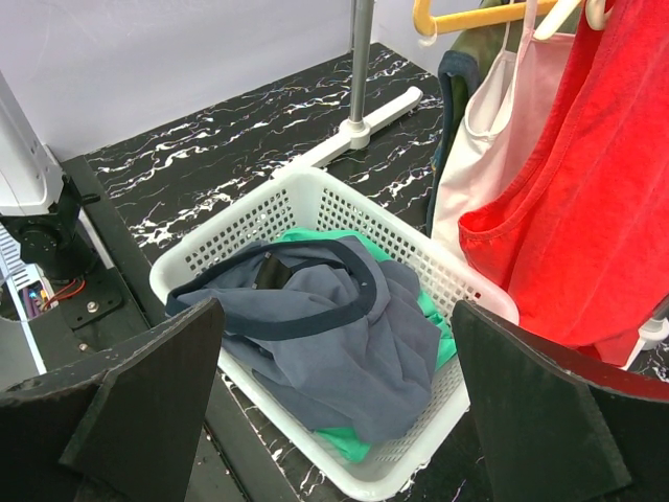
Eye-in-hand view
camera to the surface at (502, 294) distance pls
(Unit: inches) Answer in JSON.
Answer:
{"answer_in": 17.4}
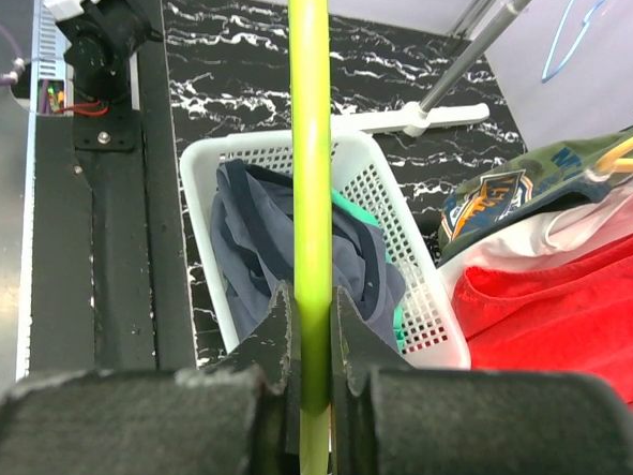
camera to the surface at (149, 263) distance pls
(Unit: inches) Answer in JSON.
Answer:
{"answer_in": 20.0}
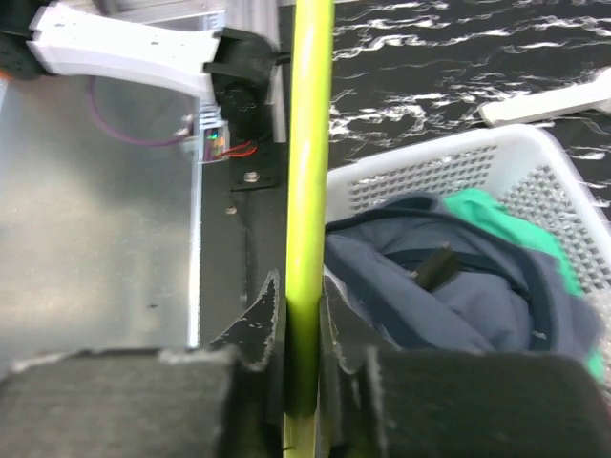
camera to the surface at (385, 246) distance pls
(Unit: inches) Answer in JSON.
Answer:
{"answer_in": 14.7}
